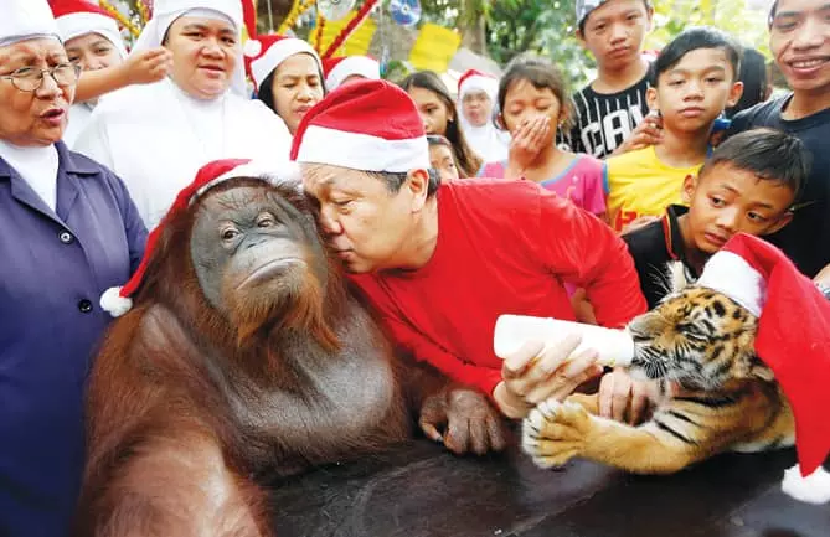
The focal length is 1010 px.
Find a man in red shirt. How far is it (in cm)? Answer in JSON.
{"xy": [458, 249], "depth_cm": 155.0}
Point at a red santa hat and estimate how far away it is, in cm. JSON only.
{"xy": [182, 201], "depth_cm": 143.7}
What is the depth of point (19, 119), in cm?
150.4
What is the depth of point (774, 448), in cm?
128.8
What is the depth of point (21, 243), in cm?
146.8
